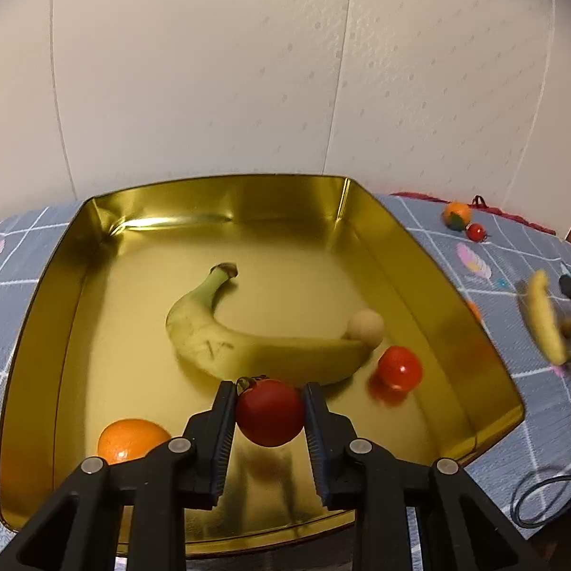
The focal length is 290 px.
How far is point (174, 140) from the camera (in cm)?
33.9
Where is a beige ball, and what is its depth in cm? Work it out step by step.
Position in the image: (366, 328)
Endpoints: (349, 320), (384, 335)
Apparent span = √((384 − 349)² + (335 − 320)²) = 38 px
Physical span ≈ 2.6 cm
Depth = focal length × physical span / apparent span = 290 × 2.6 / 38 = 19.8 cm
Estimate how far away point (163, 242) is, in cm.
26.4
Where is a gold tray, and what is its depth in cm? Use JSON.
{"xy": [223, 184], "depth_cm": 26.4}
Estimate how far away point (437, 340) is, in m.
0.195
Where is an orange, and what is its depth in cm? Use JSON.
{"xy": [132, 440], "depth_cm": 11.5}
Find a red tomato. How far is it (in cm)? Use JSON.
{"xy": [270, 416], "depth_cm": 10.5}
